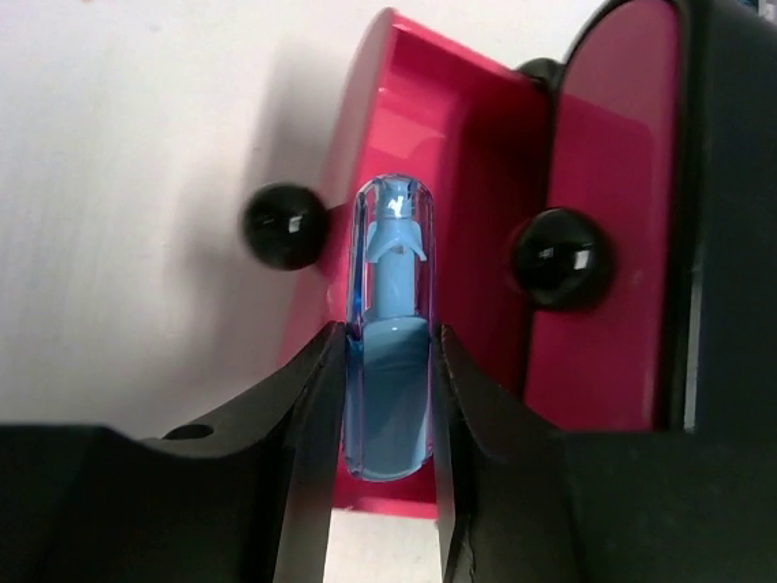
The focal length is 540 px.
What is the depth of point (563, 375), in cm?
15.5
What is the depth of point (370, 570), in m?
0.27
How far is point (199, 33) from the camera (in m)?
0.27
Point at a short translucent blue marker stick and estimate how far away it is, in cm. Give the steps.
Location: (386, 442)
Edges: (386, 480), (392, 176)
Span in the image = sqrt((392 - 386)^2 + (480 - 176)^2) = 304 px
Physical span ≈ 8.0 cm
Distance = focal length * physical span / span in the image = 540 * 8.0 / 304 = 14.2 cm
